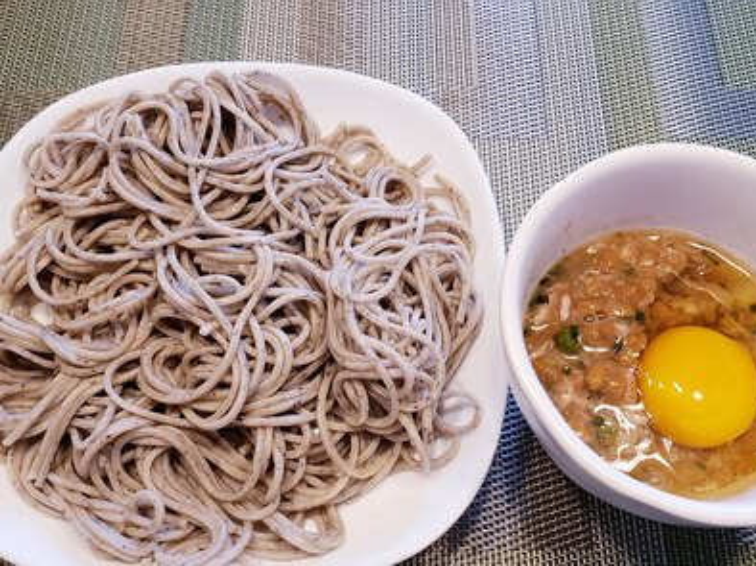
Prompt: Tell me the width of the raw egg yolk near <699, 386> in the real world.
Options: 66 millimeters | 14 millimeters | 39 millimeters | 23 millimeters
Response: 39 millimeters

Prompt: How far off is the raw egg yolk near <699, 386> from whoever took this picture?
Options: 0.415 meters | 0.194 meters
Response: 0.415 meters

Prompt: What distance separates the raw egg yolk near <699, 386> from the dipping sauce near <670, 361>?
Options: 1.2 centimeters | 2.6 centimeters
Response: 1.2 centimeters

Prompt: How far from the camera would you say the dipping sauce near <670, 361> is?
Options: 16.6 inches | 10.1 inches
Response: 16.6 inches

